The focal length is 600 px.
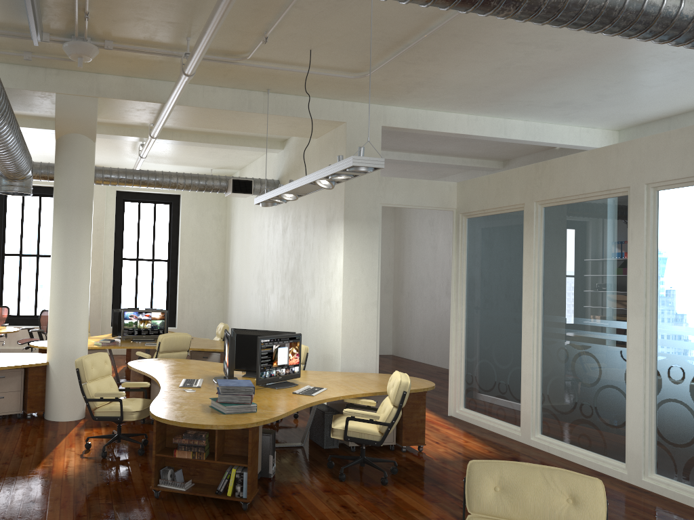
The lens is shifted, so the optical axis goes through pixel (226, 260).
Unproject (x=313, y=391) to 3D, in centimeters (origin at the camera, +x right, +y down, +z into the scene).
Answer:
(89, 136, 620)

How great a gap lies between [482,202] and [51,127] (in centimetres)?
683

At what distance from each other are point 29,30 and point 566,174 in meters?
6.14

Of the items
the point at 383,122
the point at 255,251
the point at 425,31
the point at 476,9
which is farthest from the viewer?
the point at 255,251

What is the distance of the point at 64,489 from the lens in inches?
207

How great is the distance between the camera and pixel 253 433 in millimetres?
4938

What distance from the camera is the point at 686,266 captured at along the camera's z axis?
5525 millimetres

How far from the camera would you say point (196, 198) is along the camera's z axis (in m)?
14.9

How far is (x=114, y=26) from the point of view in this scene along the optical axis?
6149 millimetres

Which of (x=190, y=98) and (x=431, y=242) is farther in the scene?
(x=431, y=242)

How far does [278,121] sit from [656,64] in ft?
14.6

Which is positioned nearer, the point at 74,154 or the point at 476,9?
the point at 476,9

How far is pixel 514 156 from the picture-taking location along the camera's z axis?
1166 centimetres

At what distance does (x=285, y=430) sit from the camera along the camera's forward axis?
7588mm

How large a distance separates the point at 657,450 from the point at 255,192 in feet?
23.3

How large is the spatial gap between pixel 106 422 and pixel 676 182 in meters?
6.71

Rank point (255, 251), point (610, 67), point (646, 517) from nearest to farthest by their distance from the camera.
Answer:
point (646, 517) → point (610, 67) → point (255, 251)

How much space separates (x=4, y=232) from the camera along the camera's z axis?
46.3 ft

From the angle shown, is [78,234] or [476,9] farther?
[78,234]

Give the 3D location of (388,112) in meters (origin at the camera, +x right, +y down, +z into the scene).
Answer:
(2.31, -2.10, 8.58)

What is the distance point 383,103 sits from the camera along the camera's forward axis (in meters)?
8.48

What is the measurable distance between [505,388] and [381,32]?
4.79 m

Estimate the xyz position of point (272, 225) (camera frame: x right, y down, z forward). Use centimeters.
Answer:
(87, -65, 1146)
